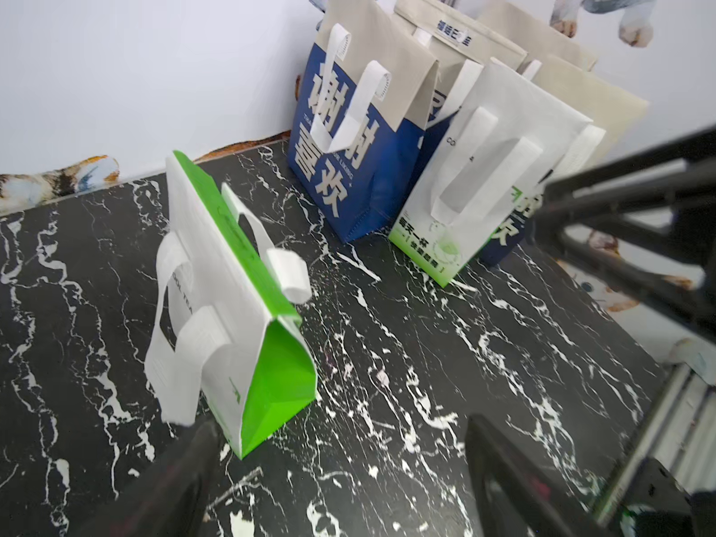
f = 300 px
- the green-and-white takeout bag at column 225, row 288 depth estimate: 152 millimeters
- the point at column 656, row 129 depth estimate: 467 millimeters
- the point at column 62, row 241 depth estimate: 378 millimeters
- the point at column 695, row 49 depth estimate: 414 millimeters
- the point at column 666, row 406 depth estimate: 497 millimeters
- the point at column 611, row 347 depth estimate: 529 millimeters
